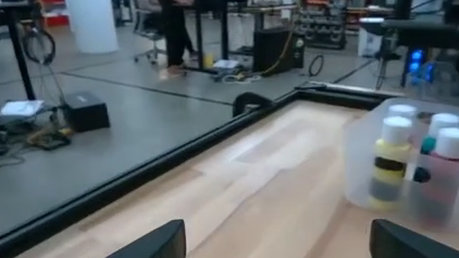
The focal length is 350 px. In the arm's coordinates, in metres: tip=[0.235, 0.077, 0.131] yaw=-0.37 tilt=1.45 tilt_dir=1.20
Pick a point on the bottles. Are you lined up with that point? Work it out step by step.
Bottles: at (443, 176)
Going straight down, the gripper lands: below the picture
Gap right in the picture ~ 0.173 m
Gap up in the picture ~ 0.207 m
Picture right, in the arm's axes = (cos(yaw), sin(yaw)) = (cos(-0.37), sin(-0.37)) = (0.932, -0.362)
Picture up, in the arm's axes = (-sin(yaw), cos(yaw)) = (0.362, 0.932)
Move = gap right * picture right + gap up * picture up = 0.173 * (0.932, -0.362) + 0.207 * (0.362, 0.932) = (0.236, 0.130) m
New position = tip + move = (0.235, 0.077) + (0.236, 0.130) = (0.471, 0.207) m
Distance to move = sqrt(0.236**2 + 0.130**2) = 0.269 m
Lined up (within 0.02 m)? 0.269 >= 0.02, so no
